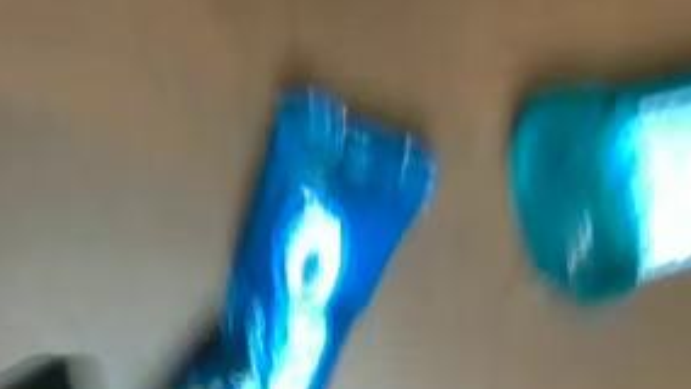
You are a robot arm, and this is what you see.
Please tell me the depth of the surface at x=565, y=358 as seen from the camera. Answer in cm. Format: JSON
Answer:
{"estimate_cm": 33.4}
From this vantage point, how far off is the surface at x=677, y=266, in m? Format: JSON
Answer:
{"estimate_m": 0.339}
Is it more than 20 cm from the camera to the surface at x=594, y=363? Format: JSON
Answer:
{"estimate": true}
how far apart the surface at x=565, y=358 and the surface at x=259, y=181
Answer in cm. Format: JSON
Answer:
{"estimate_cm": 14.9}
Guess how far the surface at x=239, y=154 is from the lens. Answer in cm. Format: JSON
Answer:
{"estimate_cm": 30.2}
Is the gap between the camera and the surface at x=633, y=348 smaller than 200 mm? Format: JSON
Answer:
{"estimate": false}
